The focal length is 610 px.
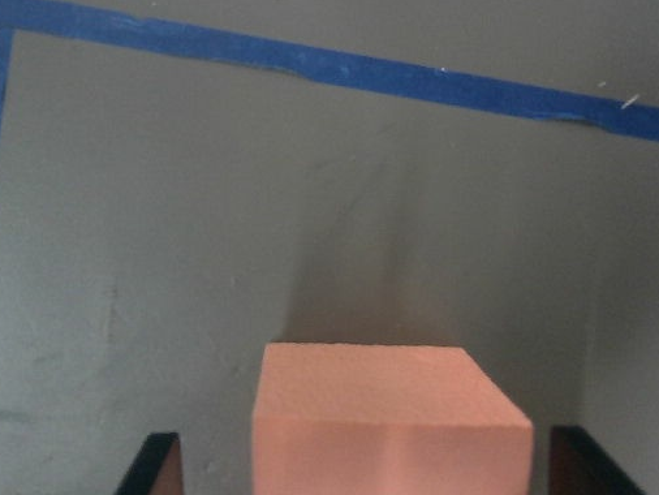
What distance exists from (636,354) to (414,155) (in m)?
0.092

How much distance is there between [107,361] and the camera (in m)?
0.182

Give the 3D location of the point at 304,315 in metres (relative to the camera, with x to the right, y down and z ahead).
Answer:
(-0.008, 0.021, 0.183)

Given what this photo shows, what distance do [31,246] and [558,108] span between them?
0.527ft

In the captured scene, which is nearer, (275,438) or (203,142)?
(275,438)

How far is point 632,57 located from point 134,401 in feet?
0.591

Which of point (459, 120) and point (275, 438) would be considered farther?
point (459, 120)

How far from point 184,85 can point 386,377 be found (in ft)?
0.327

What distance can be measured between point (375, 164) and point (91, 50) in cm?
8.9

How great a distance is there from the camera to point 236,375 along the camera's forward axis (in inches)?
7.24

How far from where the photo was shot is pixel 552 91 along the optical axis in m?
0.178

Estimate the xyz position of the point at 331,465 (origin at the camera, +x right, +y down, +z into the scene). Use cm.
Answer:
(0.0, 4.5, 12.7)

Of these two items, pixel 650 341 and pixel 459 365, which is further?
pixel 650 341

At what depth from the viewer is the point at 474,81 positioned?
0.579 ft

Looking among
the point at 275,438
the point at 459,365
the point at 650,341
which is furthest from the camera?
the point at 650,341

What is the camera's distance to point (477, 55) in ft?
0.576

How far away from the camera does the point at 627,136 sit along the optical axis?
7.11 inches

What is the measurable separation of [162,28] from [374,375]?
0.114 m

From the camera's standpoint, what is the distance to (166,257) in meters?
0.179

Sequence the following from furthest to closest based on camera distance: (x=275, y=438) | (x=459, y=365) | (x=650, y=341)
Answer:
1. (x=650, y=341)
2. (x=459, y=365)
3. (x=275, y=438)

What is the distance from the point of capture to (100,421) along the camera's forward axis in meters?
0.184

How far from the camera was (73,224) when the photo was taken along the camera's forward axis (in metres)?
0.176

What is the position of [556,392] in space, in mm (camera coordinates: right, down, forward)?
(70, 45, 189)
